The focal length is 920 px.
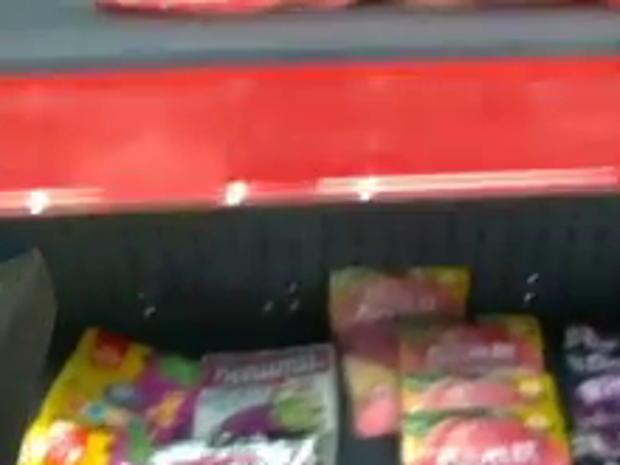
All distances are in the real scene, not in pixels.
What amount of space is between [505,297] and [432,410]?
148 millimetres

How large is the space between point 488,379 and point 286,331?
0.559 feet

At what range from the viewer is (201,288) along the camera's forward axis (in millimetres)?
731

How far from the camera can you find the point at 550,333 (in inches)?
29.10

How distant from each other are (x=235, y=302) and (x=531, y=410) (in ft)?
0.81

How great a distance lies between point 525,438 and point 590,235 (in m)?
0.19

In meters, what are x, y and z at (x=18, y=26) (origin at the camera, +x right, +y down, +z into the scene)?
(-0.090, -0.063, 0.300)

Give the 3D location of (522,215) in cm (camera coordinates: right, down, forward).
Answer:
(16.3, -1.1, 70.7)

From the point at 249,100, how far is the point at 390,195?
0.05m

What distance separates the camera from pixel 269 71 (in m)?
0.28

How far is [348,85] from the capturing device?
27.9 centimetres

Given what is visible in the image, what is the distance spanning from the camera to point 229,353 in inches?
28.84

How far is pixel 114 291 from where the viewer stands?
0.73 m

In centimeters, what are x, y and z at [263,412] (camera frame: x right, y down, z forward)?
(-3.3, 13.4, 67.3)

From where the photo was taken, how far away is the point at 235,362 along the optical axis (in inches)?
28.28

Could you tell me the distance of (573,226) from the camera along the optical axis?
714 millimetres

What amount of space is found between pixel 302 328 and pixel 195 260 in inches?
4.06

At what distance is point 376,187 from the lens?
0.927 ft
